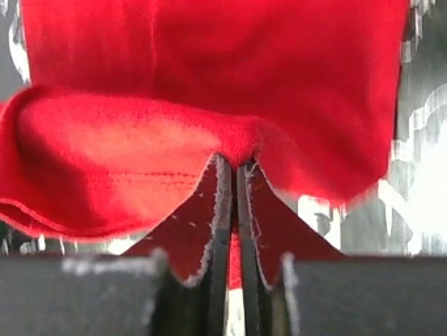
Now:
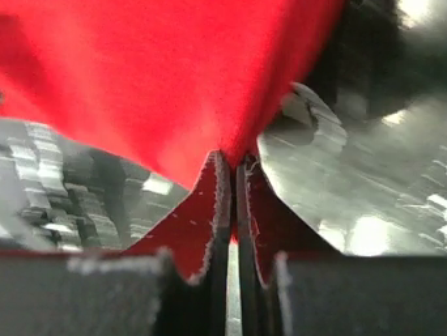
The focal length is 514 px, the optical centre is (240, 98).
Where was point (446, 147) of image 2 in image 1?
out of view
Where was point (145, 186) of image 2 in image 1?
hidden
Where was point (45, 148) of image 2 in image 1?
hidden
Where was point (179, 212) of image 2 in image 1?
on the gripper
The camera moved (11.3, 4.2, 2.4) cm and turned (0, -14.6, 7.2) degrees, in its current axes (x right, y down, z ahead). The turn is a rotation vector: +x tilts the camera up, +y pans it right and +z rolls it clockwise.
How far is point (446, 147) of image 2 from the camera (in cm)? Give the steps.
In image 1: out of view, so can't triangulate
Depth ~ 16.2 cm
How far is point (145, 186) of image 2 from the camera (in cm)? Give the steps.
In image 1: hidden, so can't triangulate
Depth ~ 28.5 cm
